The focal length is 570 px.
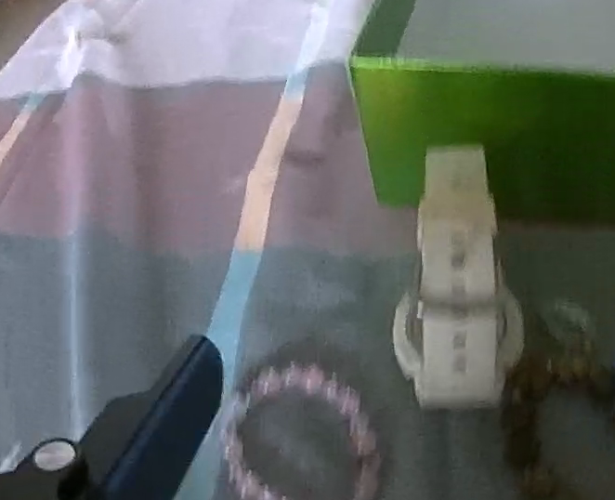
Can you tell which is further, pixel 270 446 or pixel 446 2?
pixel 446 2

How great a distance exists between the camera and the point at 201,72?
331 mm

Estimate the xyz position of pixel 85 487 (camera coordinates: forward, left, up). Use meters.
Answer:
(0.076, 0.034, -0.036)

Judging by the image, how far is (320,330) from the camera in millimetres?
208

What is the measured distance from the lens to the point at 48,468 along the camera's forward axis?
0.076 m

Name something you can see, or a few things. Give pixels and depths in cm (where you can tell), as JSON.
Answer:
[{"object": "brown bead bracelet", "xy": [572, 448]}, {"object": "white watch", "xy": [457, 301], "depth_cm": 14.0}, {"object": "pink bead bracelet", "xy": [304, 462]}, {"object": "tablecloth", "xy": [119, 172], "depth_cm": 28.3}]

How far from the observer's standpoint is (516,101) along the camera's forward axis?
171 millimetres

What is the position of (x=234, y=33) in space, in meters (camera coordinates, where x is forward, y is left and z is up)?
(0.353, 0.051, 0.138)

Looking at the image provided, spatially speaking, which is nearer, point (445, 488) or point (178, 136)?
point (445, 488)

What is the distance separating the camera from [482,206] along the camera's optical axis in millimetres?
154

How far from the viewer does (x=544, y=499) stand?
151mm

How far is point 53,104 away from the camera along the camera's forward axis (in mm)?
353

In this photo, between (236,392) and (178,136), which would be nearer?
(236,392)

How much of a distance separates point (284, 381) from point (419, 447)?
5.2 centimetres

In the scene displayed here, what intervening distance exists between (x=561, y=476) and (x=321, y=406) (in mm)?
81

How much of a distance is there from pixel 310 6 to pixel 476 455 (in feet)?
0.983

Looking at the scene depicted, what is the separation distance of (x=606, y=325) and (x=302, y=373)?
108mm

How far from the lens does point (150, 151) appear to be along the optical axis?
0.964 feet
